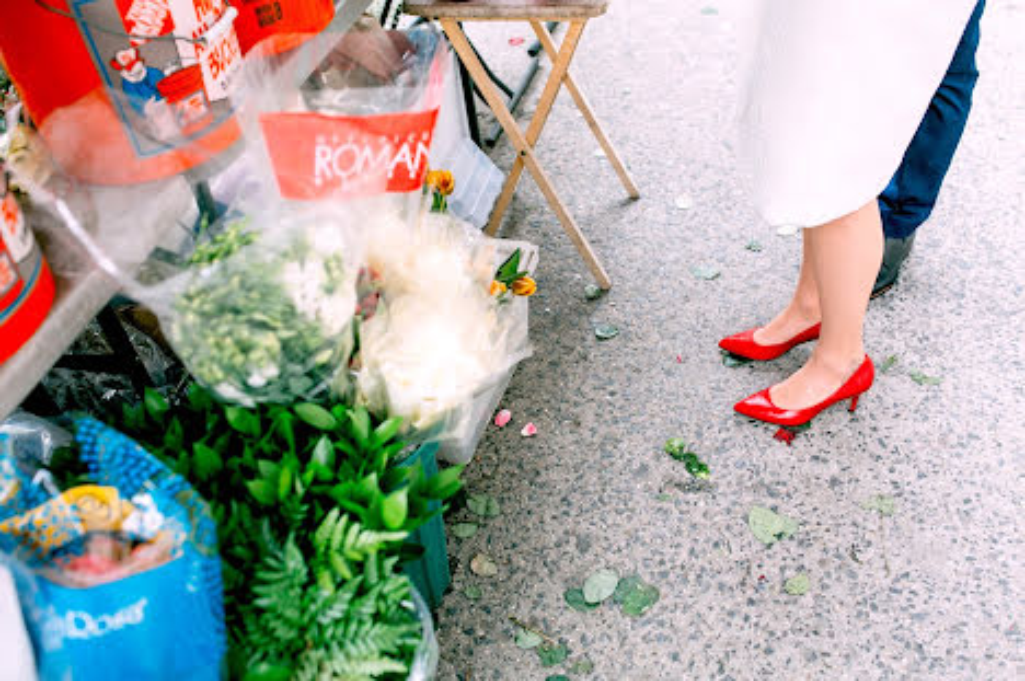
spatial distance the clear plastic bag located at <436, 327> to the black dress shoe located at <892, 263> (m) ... 1.00
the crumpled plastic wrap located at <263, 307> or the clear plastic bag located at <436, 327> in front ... crumpled plastic wrap
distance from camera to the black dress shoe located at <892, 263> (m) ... 2.18
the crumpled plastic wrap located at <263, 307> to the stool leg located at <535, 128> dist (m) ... 0.96
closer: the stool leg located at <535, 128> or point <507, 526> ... point <507, 526>
